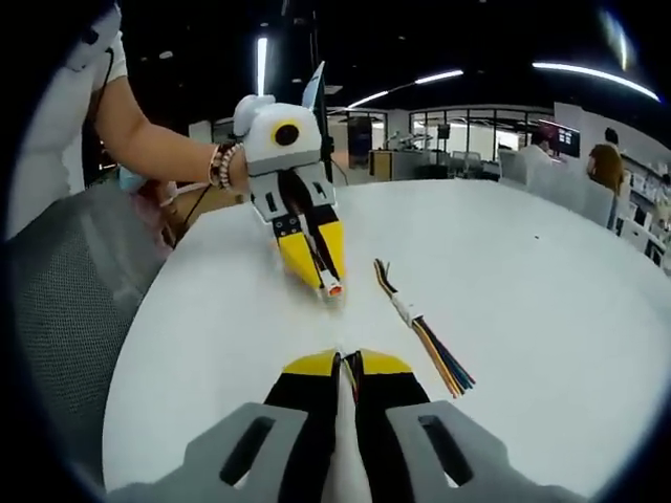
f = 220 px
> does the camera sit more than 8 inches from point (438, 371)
no
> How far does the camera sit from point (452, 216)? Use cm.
~37 centimetres
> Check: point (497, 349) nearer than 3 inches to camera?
no
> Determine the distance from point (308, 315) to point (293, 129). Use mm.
~159 millimetres
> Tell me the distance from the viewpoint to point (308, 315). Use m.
~0.17 metres
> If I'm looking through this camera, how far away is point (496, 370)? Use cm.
~11 centimetres
